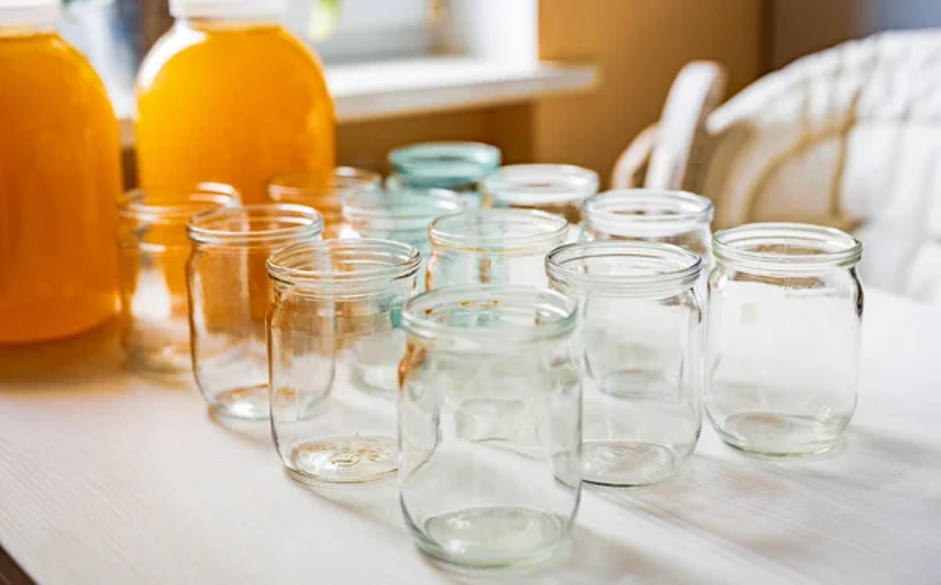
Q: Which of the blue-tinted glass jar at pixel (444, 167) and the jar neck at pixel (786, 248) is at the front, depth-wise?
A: The jar neck
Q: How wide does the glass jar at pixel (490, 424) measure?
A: 8.8cm
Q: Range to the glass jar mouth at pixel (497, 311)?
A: 96.4cm
